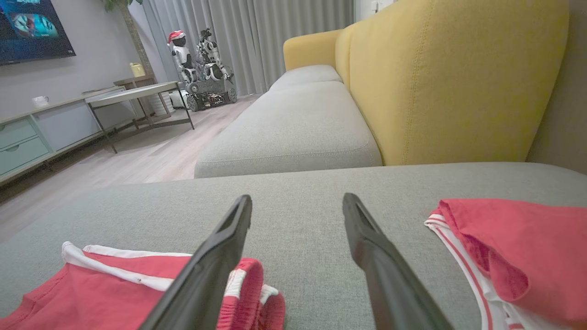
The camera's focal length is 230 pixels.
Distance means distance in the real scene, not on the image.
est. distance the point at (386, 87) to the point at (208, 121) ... 2.3 meters
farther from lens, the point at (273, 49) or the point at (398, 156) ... the point at (273, 49)
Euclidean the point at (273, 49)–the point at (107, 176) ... 2.8 meters
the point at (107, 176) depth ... 1.6 meters
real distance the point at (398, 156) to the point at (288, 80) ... 1.5 meters
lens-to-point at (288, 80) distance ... 1.8 meters
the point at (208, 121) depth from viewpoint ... 2.5 meters
